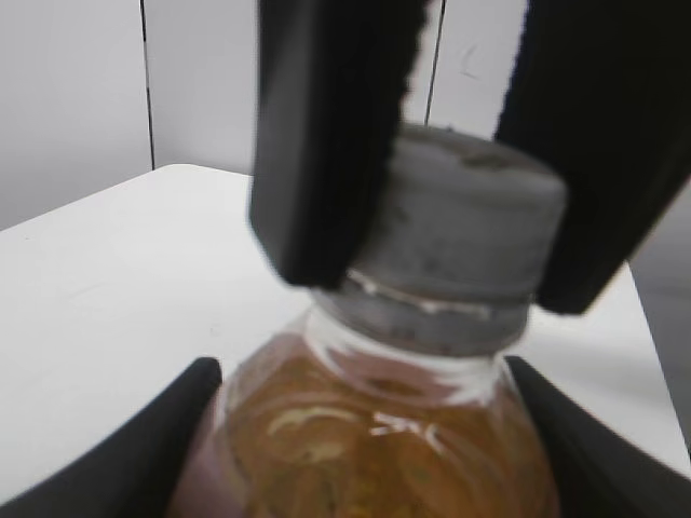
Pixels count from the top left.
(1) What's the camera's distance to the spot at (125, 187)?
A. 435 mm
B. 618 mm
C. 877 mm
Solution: B. 618 mm
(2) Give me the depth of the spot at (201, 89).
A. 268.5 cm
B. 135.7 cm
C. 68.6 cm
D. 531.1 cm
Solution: C. 68.6 cm
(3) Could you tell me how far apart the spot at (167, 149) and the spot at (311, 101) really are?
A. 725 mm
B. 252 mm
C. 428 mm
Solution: A. 725 mm
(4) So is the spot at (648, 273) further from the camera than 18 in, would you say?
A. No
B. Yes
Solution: B. Yes
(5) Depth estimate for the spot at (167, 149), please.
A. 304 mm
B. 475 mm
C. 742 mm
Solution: C. 742 mm
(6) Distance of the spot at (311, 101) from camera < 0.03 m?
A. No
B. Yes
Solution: A. No
